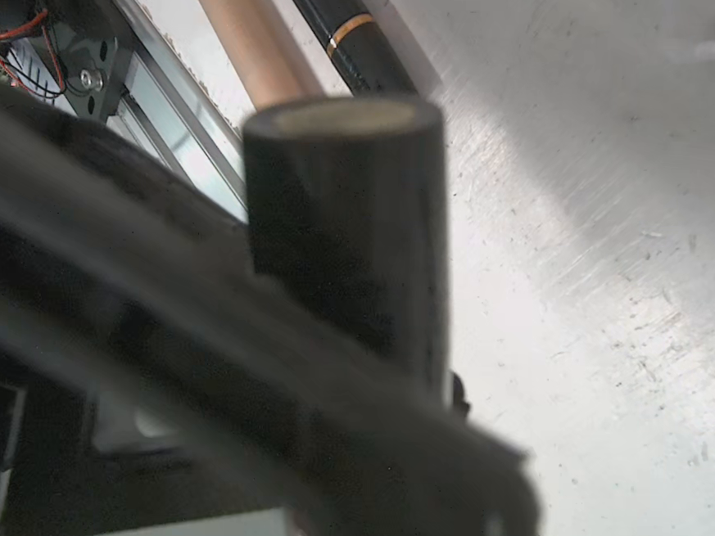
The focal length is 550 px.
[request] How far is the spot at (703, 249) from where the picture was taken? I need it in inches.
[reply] 6.0 in.
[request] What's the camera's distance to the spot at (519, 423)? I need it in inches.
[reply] 7.9 in.
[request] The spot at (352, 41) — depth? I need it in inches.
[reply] 7.4 in.
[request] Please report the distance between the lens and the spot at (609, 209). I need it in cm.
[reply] 16.4 cm.
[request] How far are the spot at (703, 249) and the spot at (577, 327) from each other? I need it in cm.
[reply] 4.2 cm.
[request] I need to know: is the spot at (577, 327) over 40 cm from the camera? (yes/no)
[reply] No.
